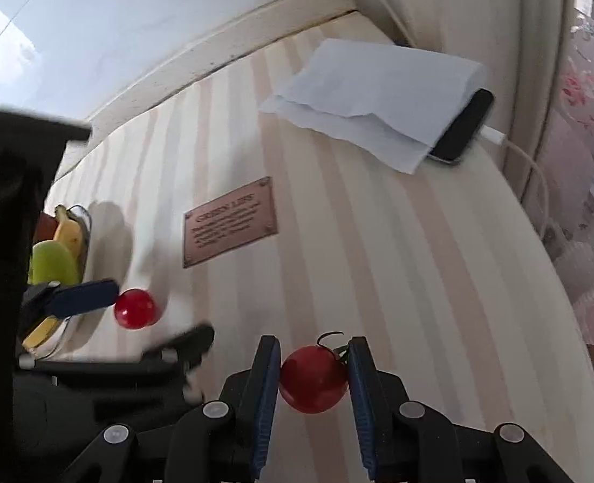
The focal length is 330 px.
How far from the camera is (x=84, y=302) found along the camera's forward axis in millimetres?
171

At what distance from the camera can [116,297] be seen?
0.644ft

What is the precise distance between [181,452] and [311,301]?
0.407 feet

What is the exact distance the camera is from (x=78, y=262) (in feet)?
0.827

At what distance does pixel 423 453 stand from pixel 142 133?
15.70 inches

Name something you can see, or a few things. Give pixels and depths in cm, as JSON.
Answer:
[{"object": "striped table", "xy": [422, 284], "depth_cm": 15.8}, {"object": "stemmed red tomato", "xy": [313, 379], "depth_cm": 11.5}]

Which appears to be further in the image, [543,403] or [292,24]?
[292,24]

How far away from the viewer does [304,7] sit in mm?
307

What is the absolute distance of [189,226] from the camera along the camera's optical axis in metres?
0.240

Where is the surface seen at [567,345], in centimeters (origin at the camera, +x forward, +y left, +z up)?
(11.5, -12.9, -4.8)

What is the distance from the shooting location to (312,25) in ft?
1.074

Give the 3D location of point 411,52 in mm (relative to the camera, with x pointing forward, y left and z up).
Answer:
(203, -81, 138)

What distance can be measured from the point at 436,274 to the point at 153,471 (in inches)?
5.83

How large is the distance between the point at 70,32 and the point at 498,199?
0.445 meters

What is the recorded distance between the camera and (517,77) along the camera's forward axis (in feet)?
0.847

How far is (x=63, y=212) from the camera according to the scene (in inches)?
11.09

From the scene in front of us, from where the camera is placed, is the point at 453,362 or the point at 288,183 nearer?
the point at 453,362

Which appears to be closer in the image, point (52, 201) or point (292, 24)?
point (292, 24)
